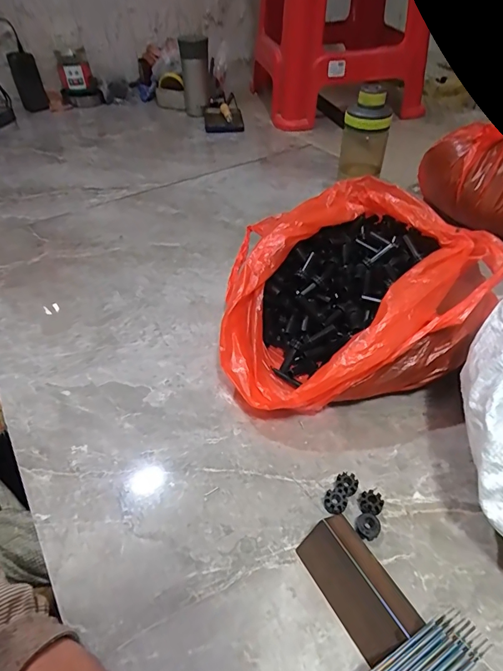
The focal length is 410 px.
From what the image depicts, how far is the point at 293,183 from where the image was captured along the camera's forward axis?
829mm

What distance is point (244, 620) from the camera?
0.297 meters

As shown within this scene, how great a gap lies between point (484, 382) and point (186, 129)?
3.642 ft

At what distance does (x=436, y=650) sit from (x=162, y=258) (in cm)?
55.7

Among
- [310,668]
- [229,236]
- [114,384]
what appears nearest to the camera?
[310,668]

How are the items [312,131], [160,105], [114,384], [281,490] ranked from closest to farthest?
[281,490] → [114,384] → [312,131] → [160,105]

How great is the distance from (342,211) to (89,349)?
0.357 m

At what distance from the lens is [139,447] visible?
0.399 m

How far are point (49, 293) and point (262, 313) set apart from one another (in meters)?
0.327

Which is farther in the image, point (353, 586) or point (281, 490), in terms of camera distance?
point (281, 490)

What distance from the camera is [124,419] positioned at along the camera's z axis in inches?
16.66

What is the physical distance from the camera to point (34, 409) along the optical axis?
0.438 metres

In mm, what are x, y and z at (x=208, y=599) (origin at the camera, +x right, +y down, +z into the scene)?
(-32, 197, 307)

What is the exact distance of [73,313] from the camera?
54.8 cm

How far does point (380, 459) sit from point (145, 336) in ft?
1.000

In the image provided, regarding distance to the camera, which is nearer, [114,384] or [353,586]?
[353,586]

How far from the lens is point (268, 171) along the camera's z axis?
2.806 feet

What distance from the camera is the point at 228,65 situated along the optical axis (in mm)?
1305

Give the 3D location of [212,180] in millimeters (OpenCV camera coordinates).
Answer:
(-78, -313, 828)

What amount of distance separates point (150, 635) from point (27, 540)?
0.390m

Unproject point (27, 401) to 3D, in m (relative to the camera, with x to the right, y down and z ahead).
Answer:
(-0.241, 0.071, 0.443)

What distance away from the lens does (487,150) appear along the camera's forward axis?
0.612m

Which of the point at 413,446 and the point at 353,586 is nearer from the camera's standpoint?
the point at 353,586
